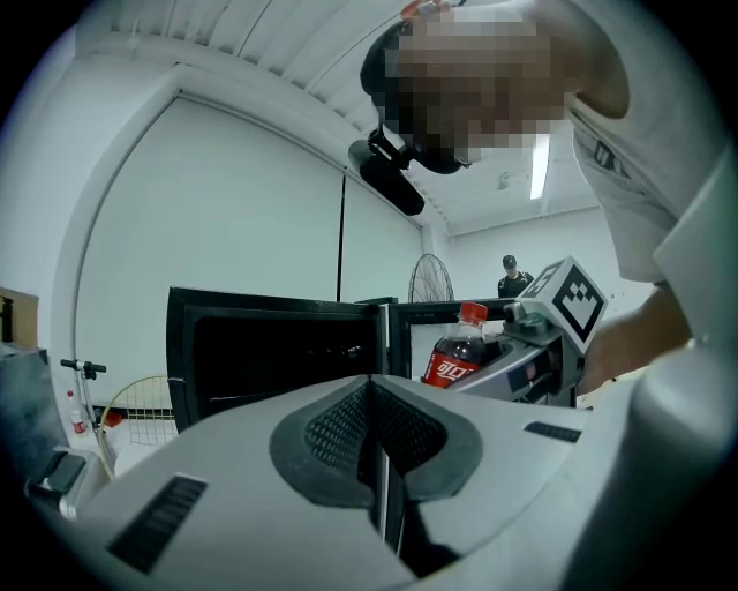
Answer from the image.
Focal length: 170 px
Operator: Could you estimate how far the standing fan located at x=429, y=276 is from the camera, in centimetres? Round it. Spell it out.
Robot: two hundred seventy-four centimetres
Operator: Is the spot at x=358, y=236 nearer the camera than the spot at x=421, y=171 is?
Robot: yes
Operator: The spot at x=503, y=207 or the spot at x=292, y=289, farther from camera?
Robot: the spot at x=503, y=207
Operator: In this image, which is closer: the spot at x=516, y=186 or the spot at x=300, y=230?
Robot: the spot at x=300, y=230
